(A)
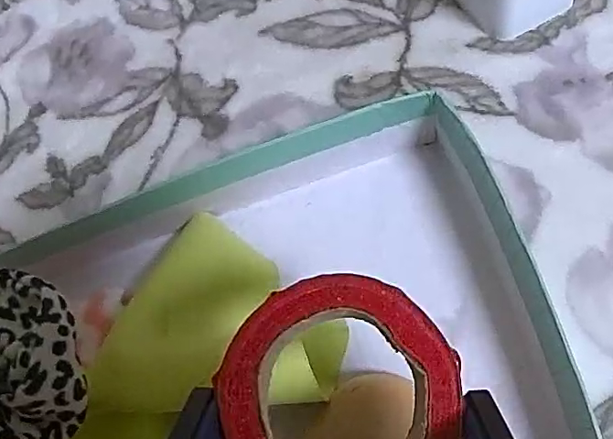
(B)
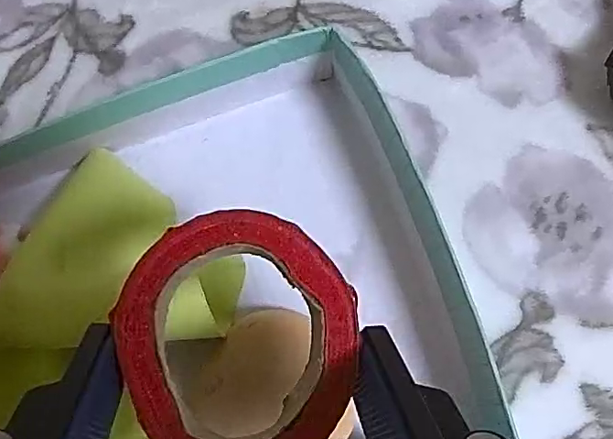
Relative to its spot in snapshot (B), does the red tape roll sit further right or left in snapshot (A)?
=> Right.
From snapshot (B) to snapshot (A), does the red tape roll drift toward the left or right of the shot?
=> Right.
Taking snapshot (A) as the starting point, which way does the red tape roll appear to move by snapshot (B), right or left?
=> Left.
